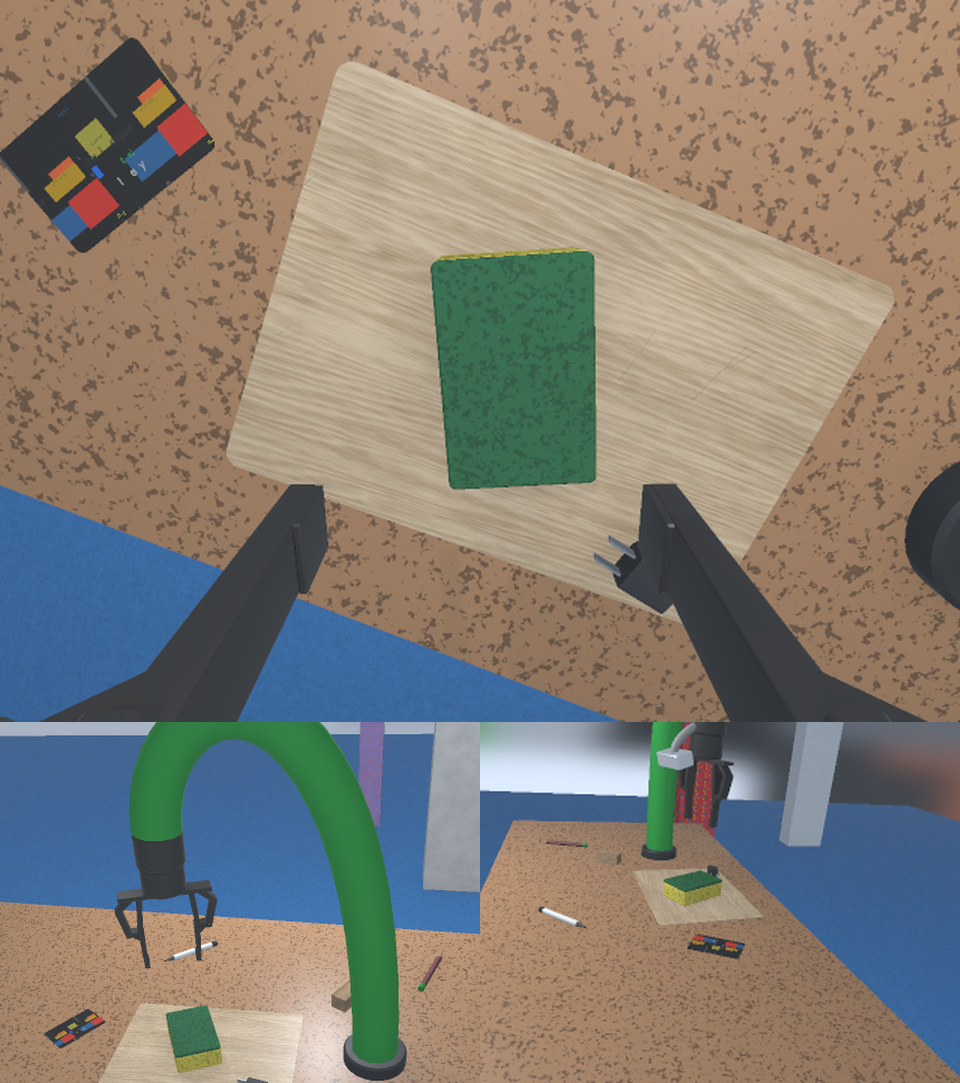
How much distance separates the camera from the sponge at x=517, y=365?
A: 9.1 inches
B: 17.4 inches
A

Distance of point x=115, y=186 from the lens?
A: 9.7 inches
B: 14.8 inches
A

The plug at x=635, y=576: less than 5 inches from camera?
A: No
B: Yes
A

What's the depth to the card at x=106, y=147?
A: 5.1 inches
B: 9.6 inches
B

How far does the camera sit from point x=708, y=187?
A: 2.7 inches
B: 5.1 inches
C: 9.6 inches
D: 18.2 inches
C

